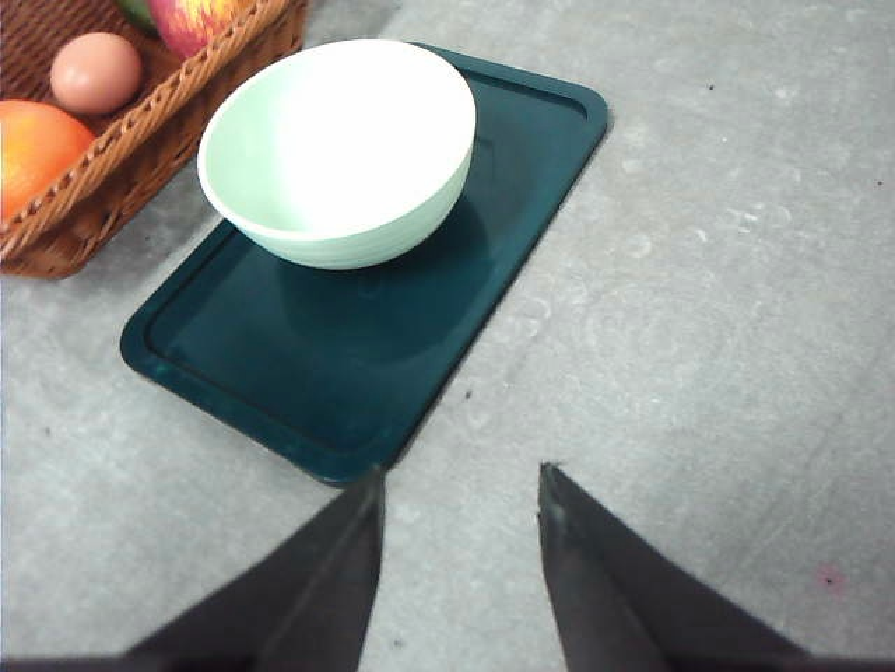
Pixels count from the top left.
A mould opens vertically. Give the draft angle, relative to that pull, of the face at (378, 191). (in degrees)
78°.
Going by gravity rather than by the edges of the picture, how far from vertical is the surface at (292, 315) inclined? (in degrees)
89°.
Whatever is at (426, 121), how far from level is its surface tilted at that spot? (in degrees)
57°.
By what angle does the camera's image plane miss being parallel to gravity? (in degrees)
59°.
